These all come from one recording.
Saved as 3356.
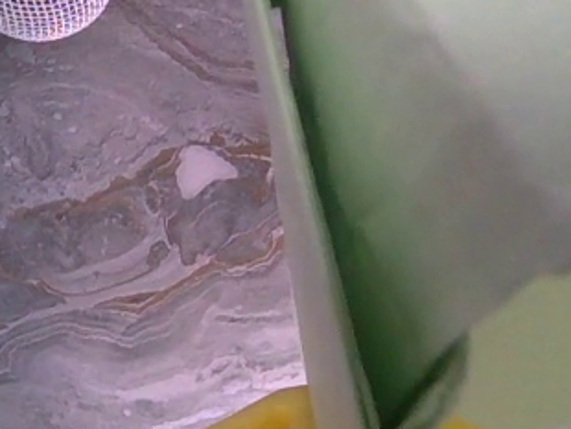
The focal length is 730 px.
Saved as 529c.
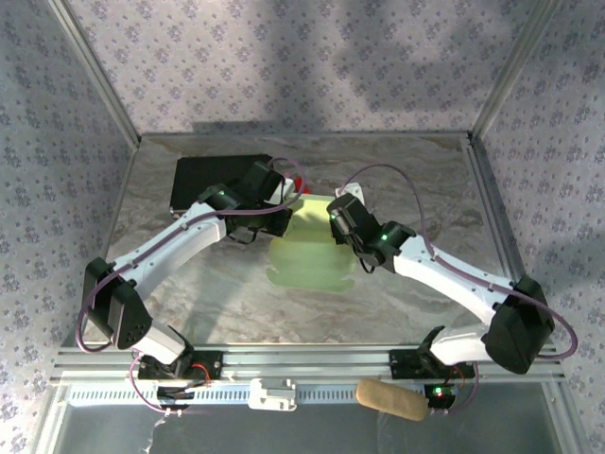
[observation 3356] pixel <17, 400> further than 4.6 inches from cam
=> Yes.
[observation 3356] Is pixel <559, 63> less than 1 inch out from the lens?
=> No.
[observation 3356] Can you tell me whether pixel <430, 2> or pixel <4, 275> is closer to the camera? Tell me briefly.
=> Pixel <430, 2>.
